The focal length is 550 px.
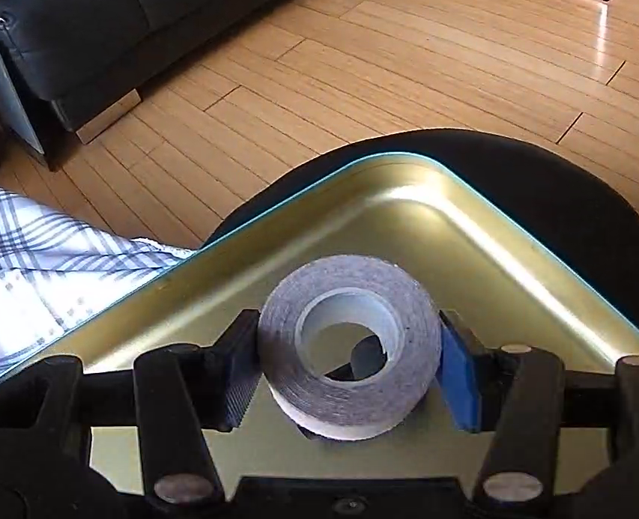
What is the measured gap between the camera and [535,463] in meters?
0.062

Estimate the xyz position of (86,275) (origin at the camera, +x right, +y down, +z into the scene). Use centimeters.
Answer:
(-15.3, 1.4, 34.8)

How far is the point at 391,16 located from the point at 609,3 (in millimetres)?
482

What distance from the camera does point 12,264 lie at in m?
0.415

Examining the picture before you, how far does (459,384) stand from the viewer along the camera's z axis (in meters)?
0.109

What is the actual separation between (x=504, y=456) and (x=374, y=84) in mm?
978

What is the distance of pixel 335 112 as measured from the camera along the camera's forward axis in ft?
3.135

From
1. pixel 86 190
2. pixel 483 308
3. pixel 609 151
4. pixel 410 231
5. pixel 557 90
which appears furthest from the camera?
pixel 86 190

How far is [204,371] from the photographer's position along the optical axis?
0.336 ft

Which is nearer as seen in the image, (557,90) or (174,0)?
(557,90)

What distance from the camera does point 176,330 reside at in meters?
0.285

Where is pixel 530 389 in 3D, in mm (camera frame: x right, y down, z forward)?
(32, 21, 81)

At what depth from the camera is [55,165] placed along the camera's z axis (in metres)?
1.052

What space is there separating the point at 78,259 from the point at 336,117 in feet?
2.072

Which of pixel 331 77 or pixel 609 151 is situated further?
pixel 331 77

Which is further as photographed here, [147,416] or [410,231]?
[410,231]

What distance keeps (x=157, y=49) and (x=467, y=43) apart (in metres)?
0.619

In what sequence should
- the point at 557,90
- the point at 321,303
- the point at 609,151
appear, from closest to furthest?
1. the point at 321,303
2. the point at 609,151
3. the point at 557,90

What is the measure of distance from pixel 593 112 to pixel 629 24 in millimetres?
309

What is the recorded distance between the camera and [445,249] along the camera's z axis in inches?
11.11

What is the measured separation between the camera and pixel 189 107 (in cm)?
105.8

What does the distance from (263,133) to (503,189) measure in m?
0.632

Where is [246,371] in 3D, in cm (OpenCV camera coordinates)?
(-1.6, 2.4, 11.8)
